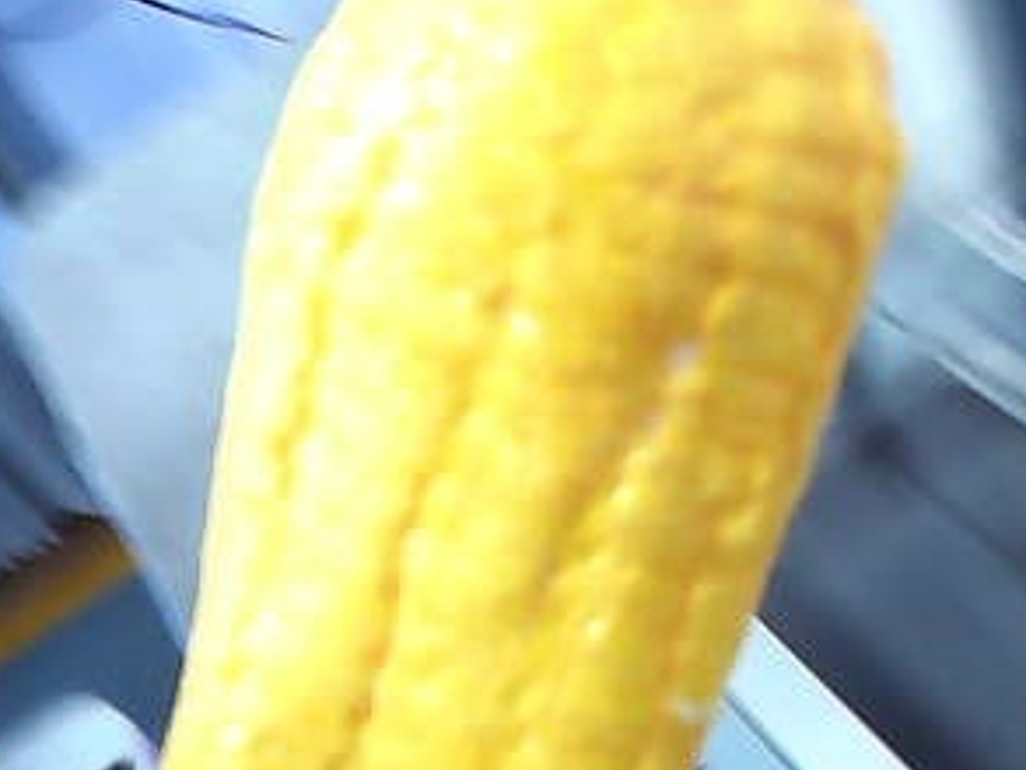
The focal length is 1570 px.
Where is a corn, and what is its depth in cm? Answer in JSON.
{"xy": [572, 201], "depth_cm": 9.2}
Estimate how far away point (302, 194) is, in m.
0.099
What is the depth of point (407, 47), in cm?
9.7
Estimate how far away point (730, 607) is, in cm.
9.9
